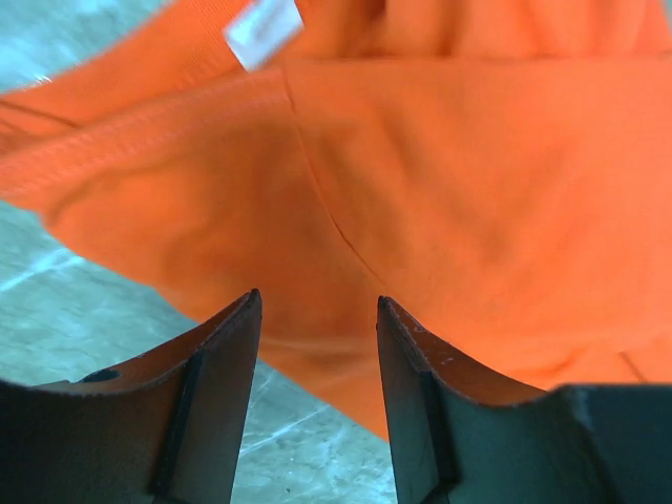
Q: quick one: does the orange cloth located at (x=458, y=158) move right or left to get to the white label located at (x=265, y=26)?
A: left
Q: The orange cloth located at (x=458, y=158) won't move. To reach it, does the white label located at (x=265, y=26) go up or down in the image?
A: down
